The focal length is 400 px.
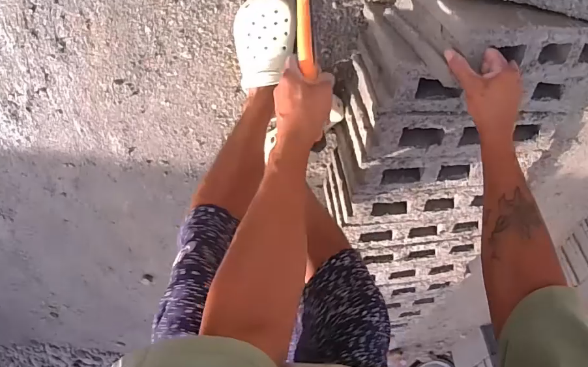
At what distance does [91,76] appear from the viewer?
29.93 inches

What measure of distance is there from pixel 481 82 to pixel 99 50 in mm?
705

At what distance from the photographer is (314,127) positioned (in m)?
0.472

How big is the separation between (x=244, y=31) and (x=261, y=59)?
60mm

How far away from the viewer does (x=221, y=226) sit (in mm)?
481

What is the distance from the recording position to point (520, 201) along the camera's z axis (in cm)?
37.3

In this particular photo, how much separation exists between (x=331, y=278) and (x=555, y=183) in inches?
39.74

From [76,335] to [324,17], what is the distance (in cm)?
206.3

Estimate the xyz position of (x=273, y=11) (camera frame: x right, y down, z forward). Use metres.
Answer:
(-0.039, -0.285, 0.623)

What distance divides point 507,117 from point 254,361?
1.257 ft

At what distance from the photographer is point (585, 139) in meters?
0.994

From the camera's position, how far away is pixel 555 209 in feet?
4.121

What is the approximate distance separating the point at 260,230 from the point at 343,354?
229mm

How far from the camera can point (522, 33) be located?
0.454 m

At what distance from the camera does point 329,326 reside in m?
0.527

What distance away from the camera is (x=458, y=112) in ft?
2.011

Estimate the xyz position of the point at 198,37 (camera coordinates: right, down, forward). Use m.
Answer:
(-0.185, -0.272, 0.709)

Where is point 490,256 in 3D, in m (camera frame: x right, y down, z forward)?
(0.201, 0.079, 0.376)
